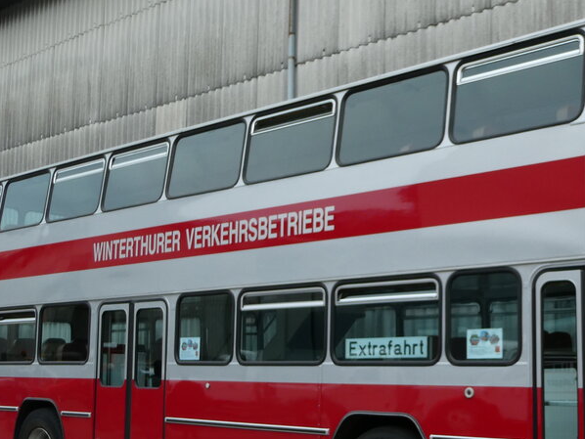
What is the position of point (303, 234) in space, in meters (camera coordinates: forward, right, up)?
(7.65, 0.10, -0.13)

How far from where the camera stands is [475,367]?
6157 mm

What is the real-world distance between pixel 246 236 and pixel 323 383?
173 centimetres

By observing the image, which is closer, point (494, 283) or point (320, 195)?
point (494, 283)

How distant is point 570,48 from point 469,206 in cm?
136

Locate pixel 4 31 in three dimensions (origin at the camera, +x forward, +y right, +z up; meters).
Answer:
(22.54, -6.92, 4.50)

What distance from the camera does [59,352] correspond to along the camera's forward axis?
10318 mm

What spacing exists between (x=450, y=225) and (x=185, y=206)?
3374mm

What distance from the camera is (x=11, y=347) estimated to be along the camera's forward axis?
1109 cm

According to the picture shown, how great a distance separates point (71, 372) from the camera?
10090 mm

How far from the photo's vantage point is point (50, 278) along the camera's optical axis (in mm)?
10671

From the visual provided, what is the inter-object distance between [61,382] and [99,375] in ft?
2.51

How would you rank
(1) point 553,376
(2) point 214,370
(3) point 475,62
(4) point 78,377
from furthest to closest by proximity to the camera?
1. (4) point 78,377
2. (2) point 214,370
3. (3) point 475,62
4. (1) point 553,376

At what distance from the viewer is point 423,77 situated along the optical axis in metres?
7.14

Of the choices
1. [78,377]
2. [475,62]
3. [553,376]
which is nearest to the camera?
[553,376]

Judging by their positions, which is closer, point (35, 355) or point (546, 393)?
point (546, 393)

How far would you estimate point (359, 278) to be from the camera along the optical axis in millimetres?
7109

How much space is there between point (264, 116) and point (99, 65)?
1153cm

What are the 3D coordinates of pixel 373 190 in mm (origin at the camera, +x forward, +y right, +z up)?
(7175, 676, 245)

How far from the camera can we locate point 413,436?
6568mm

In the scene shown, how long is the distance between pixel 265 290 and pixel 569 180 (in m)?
3.17

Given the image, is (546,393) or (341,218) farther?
(341,218)

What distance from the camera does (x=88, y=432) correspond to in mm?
9724
